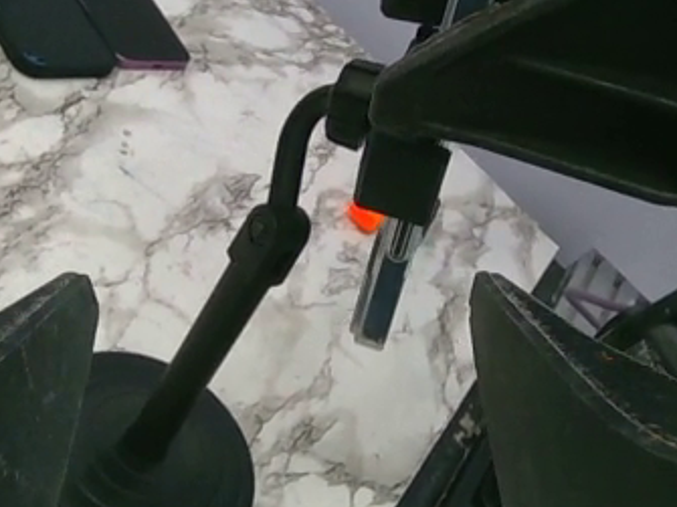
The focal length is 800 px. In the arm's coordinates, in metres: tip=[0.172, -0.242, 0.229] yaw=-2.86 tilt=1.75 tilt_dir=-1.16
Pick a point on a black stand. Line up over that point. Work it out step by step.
Black stand: pixel (156, 503)
Spot straight below the gripper: below the image
Gap right in the image ≈ 0.061 m
Gap up in the image ≈ 0.075 m
Image right, in the arm's axes = (cos(yaw), sin(yaw)) = (cos(-2.86), sin(-2.86)) = (-0.961, -0.278)
Image up, in the arm's axes = (-sin(yaw), cos(yaw)) = (0.278, -0.961)
Move = gap right × image right + gap up × image up = 0.061 × (-0.961, -0.278) + 0.075 × (0.278, -0.961) = (-0.038, -0.089) m
Goal = tip + move = (0.172, -0.242) + (-0.038, -0.089) = (0.134, -0.331) m
Distance to move = √((-0.038)² + (-0.089)²) = 0.097 m
Already lined up (within 0.02 m)? 0.097 ≥ 0.02, so no
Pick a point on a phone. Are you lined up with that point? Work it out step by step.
Phone: pixel (25, 1)
Spot straight below the gripper: below the image
Gap right in the image ≈ -0.092 m
Gap up in the image ≈ 0.381 m
Image right, in the arm's axes = (cos(yaw), sin(yaw)) = (cos(-2.86), sin(-2.86)) = (-0.961, -0.278)
Image up, in the arm's axes = (-sin(yaw), cos(yaw)) = (0.278, -0.961)
Move = gap right × image right + gap up × image up = -0.092 × (-0.961, -0.278) + 0.381 × (0.278, -0.961) = (0.194, -0.341) m
Goal = tip + move = (0.172, -0.242) + (0.194, -0.341) = (0.366, -0.583) m
Distance to move = √(0.194² + (-0.341)²) = 0.392 m
Lined up (within 0.02 m)? 0.392 ≥ 0.02, so no
